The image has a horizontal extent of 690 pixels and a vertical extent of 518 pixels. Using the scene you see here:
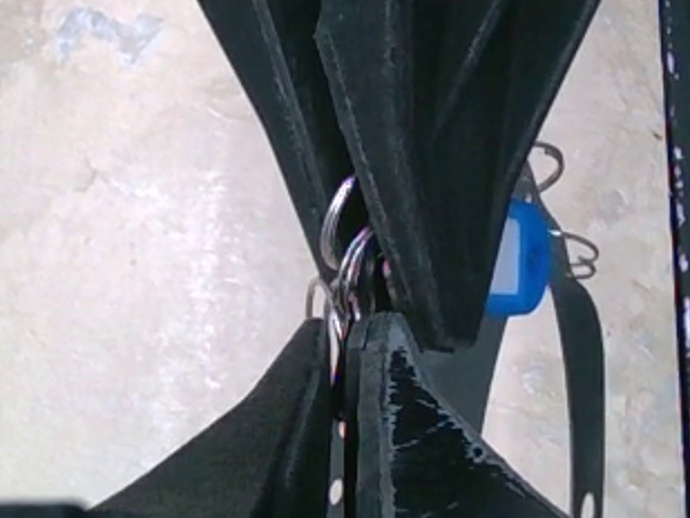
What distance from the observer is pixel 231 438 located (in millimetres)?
101

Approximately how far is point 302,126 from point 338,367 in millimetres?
38

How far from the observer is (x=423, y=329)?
0.501 feet

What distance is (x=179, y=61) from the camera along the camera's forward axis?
0.458 meters

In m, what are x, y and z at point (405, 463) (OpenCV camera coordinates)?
(0.006, 0.019, 0.093)

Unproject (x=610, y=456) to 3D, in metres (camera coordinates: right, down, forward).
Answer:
(0.096, 0.070, 0.348)

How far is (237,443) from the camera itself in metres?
0.099

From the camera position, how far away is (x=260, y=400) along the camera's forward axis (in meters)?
0.114

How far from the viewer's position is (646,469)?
34.3 cm

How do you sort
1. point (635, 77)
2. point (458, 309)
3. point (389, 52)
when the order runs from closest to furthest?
point (389, 52) → point (458, 309) → point (635, 77)

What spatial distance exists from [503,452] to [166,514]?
29.1 centimetres

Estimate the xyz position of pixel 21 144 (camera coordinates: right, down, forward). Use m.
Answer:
(-0.152, -0.055, 0.462)

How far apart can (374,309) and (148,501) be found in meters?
0.073

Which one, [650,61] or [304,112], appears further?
[650,61]

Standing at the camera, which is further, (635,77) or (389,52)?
(635,77)

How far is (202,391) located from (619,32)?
232 millimetres

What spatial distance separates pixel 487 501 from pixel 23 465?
35.3cm

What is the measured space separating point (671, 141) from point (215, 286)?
0.197 m

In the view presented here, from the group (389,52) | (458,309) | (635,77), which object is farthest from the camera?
(635,77)

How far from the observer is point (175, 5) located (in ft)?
1.544

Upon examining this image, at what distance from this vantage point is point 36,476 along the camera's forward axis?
39.9 centimetres

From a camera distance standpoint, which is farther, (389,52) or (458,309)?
(458,309)

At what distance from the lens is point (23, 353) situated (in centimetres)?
42.1
